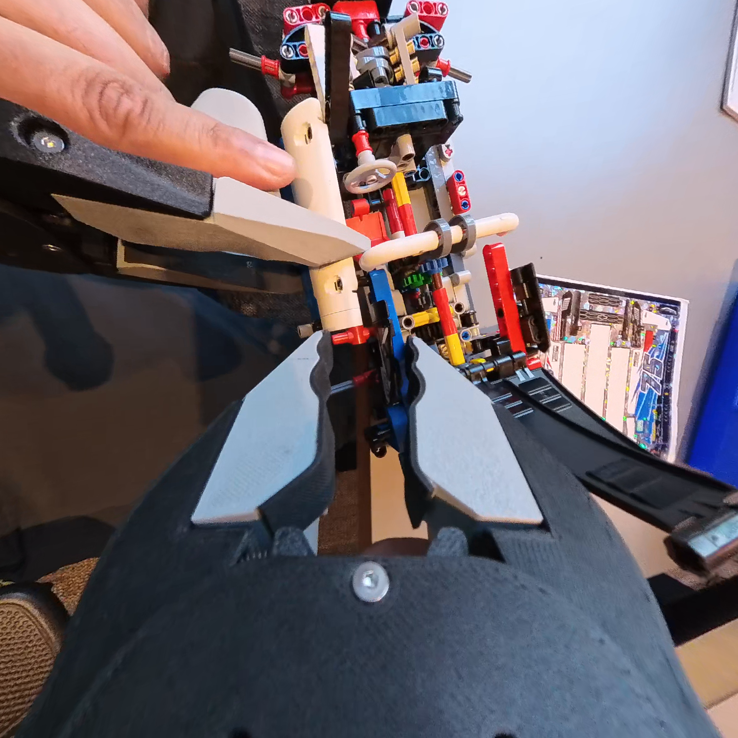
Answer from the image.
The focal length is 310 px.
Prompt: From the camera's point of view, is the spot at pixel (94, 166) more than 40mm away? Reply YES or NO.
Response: YES

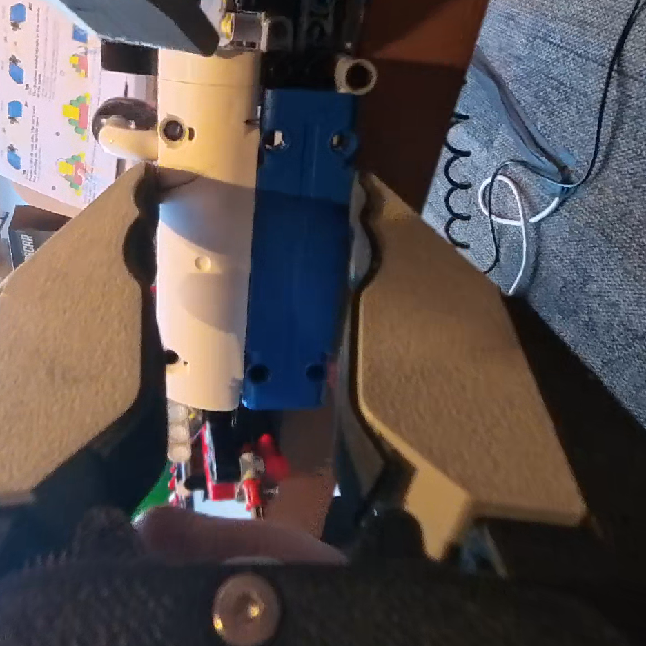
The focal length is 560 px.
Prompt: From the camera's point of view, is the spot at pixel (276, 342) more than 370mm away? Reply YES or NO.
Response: NO

